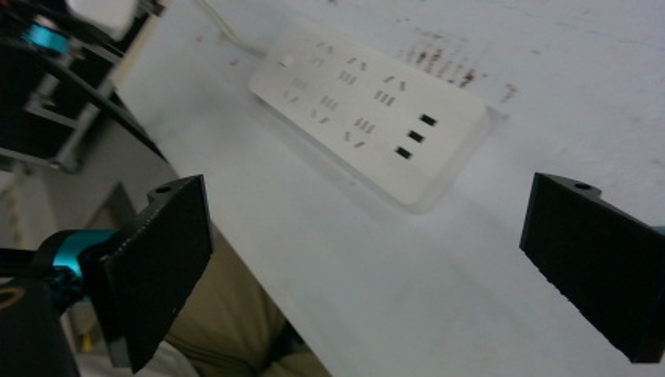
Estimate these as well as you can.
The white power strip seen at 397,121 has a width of 84 mm.
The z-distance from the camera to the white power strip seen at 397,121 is 247 mm.
